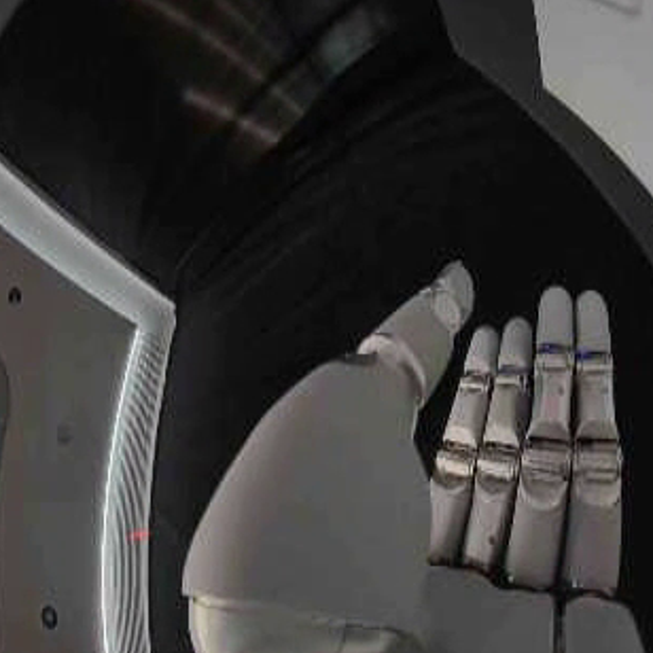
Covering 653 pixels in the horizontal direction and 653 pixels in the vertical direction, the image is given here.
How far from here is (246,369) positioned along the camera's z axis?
3.889 ft

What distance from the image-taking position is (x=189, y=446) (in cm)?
130.3

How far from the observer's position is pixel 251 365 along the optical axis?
1177 mm

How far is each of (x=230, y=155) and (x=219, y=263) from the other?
0.520m

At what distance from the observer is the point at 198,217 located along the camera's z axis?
5.081 ft

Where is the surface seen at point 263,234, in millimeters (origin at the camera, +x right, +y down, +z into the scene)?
(-325, -379, 1487)

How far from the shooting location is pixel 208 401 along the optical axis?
1.298m

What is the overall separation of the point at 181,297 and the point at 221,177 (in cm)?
77.6

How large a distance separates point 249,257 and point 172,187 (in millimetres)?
509

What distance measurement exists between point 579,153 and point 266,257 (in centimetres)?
129.3

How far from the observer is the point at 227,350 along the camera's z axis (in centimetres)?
132.6

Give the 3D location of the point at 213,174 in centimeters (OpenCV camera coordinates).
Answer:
(-58.4, -61.4, 139.4)

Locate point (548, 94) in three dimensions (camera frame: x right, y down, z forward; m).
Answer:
(0.251, -0.254, 0.257)

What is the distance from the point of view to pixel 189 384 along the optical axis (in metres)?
1.463

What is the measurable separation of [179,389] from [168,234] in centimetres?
69.2

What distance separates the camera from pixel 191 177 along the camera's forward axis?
4.512ft

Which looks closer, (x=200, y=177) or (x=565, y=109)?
(x=565, y=109)

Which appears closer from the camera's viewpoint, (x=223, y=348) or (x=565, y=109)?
(x=565, y=109)

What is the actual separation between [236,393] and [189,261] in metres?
0.921

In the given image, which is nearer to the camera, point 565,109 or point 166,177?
point 565,109

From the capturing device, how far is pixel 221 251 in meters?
1.730
